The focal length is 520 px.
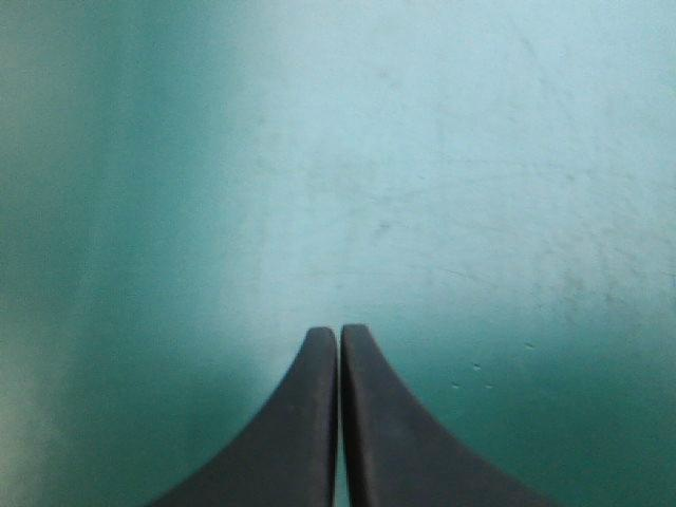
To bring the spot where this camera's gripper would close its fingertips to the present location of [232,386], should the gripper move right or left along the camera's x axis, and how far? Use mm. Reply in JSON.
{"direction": "left", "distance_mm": 43}

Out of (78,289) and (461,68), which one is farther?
(461,68)

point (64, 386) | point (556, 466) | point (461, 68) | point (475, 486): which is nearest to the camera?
point (475, 486)

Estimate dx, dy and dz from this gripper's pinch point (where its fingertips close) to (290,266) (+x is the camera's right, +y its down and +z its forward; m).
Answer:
(-0.021, -0.013, 0.119)

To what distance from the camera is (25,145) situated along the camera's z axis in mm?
227

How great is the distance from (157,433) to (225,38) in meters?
0.187

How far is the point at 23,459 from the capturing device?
19.2 cm

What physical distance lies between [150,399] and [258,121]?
13.4 cm

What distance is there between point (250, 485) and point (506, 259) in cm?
23.0

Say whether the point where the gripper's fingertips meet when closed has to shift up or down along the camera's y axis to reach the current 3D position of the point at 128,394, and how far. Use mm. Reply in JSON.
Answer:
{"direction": "down", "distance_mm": 34}

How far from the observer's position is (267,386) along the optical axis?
221 millimetres

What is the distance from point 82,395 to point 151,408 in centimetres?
2.6

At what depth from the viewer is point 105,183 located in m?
0.230

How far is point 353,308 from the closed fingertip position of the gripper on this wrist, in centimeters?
12.1

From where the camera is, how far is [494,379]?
0.249 m

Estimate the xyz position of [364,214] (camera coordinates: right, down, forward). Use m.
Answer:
(0.015, -0.006, 0.256)

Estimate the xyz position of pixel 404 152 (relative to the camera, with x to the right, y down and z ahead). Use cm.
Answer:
(3.7, -3.9, 27.2)

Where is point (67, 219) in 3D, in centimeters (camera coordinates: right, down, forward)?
(-11.2, -0.4, 22.1)

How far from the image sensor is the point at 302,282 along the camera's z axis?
238mm

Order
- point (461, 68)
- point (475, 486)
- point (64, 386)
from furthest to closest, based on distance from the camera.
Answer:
point (461, 68)
point (64, 386)
point (475, 486)

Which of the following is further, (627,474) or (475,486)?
(627,474)

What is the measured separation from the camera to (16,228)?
21.5 cm

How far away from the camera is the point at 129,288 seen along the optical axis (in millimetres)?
219

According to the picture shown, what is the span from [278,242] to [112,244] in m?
0.071

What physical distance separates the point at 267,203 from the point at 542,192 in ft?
0.494

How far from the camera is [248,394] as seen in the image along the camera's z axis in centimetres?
21.8
